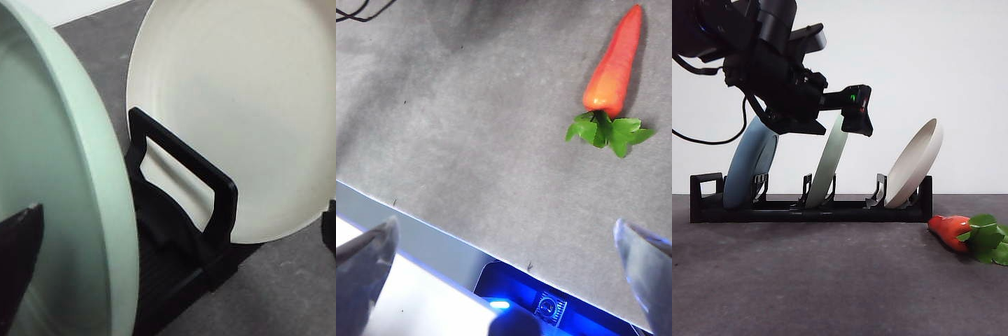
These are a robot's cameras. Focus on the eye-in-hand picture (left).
Give the distance from the end effector fingertips to the pale sage-green round plate at pixel 24,177. Give it in centimeters. Roughly is fine. Reply in plain English.
Right now, the pale sage-green round plate at pixel 24,177 is 12 cm from the gripper tips.
